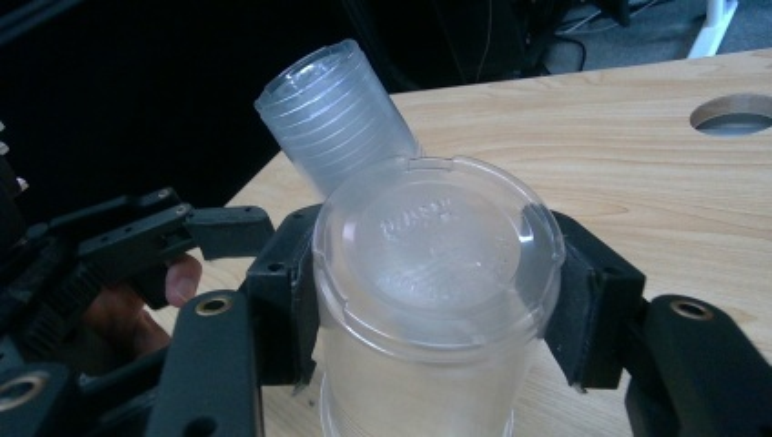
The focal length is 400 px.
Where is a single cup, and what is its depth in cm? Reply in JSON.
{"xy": [437, 274], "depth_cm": 8.1}
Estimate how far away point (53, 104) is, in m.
0.84
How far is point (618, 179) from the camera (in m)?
0.29
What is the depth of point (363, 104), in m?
0.16
